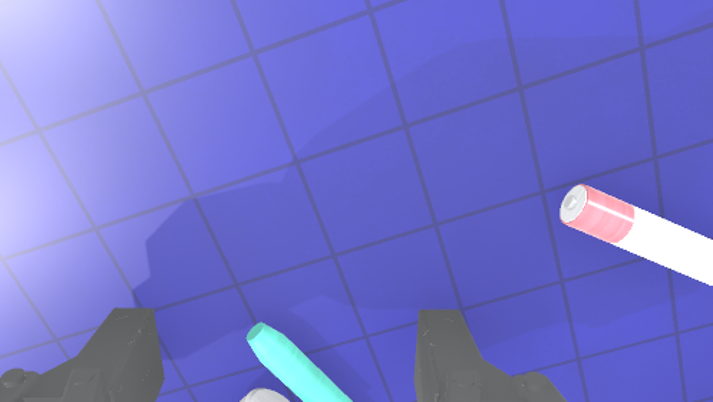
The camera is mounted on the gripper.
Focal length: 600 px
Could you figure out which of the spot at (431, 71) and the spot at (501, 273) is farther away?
spot at (501, 273)

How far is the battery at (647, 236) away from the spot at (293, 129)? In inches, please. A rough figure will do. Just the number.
3

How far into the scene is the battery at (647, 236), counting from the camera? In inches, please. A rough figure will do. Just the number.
6

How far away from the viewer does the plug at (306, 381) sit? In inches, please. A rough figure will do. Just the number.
6

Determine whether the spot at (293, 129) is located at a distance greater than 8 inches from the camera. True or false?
false

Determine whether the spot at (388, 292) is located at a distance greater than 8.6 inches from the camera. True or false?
false

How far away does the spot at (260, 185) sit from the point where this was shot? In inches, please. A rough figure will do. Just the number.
6

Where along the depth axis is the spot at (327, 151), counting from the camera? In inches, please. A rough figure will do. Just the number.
6

